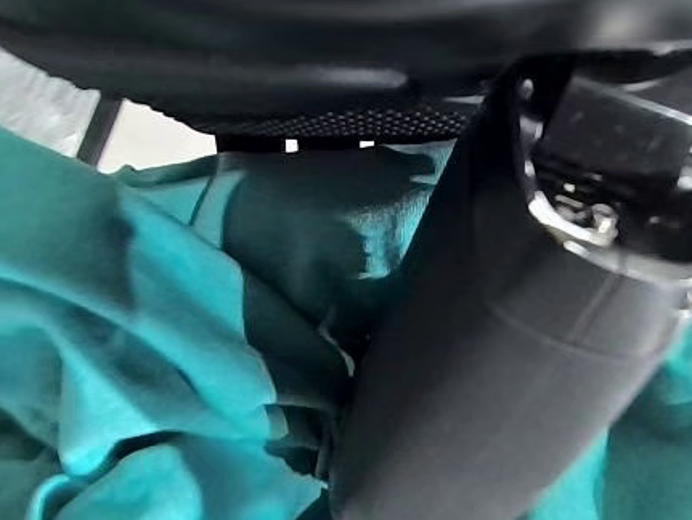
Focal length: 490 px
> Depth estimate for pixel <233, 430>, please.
about 8.7 centimetres
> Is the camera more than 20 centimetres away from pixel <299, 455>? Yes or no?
no
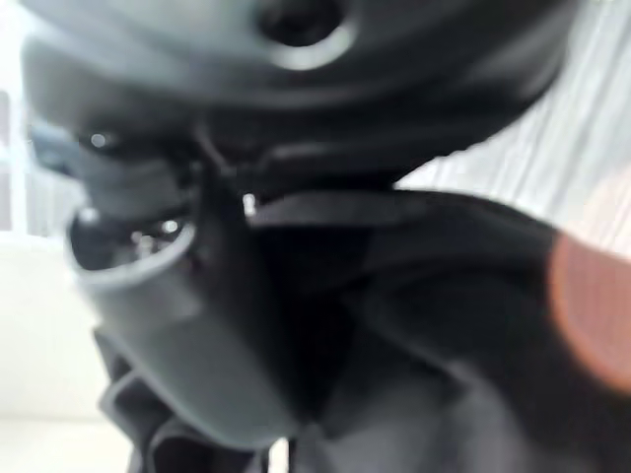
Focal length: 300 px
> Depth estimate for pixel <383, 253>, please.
about 7.4 centimetres
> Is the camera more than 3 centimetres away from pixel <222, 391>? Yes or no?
yes
